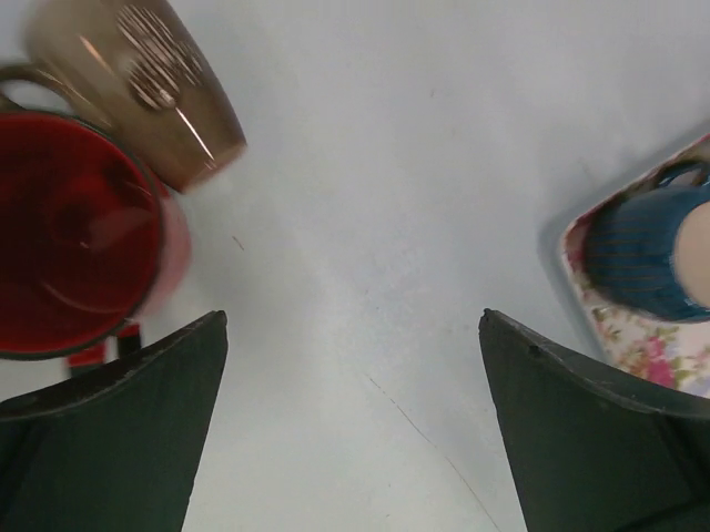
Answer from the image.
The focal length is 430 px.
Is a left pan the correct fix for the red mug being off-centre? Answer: yes
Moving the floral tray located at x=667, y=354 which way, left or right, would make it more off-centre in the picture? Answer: right
